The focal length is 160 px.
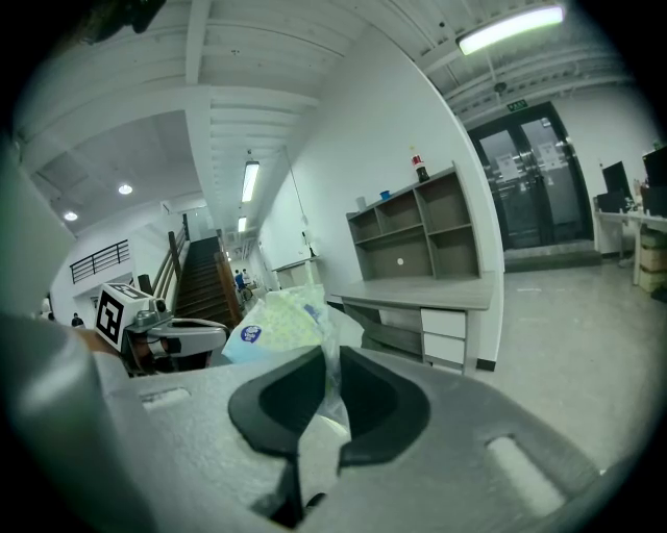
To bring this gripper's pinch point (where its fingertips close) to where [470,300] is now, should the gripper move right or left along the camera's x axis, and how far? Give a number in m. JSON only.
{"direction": "right", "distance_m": 0.550}

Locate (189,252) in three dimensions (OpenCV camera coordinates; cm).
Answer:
(-464.8, -46.4, 396.5)

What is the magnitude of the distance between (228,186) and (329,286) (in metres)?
2.82

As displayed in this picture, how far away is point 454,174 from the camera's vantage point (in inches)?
24.44

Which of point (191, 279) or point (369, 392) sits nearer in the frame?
point (369, 392)

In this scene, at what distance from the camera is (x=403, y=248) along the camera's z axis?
3.592 feet

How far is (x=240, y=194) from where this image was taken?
119.03 inches

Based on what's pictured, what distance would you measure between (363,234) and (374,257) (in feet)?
0.75

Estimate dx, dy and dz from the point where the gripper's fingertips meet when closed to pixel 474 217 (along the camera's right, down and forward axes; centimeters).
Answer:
(69.4, -29.8, 49.4)

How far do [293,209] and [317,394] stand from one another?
101.16 inches

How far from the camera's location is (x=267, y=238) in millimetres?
3997

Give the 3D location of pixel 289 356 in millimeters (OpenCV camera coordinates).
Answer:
(-29, 57, 89)

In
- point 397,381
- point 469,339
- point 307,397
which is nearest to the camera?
point 397,381

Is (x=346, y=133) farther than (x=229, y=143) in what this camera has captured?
No

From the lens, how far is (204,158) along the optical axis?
158.2 cm

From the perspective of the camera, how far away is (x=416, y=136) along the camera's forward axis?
761 millimetres

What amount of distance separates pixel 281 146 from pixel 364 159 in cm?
183.5

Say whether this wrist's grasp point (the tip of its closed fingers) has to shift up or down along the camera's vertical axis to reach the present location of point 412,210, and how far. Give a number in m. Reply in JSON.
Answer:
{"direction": "up", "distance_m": 0.431}

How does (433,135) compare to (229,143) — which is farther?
(229,143)

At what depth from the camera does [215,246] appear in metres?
4.00

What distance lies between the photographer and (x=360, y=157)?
45.29 inches

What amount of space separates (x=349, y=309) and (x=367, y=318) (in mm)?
214

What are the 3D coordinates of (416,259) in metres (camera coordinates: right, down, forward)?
(0.579, -0.051, 1.039)

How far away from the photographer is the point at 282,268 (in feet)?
5.76

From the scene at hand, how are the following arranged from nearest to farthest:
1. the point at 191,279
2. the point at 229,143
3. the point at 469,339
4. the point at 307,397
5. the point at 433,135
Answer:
the point at 307,397 < the point at 469,339 < the point at 433,135 < the point at 229,143 < the point at 191,279

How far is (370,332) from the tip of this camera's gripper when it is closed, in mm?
1340

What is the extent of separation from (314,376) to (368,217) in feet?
4.33
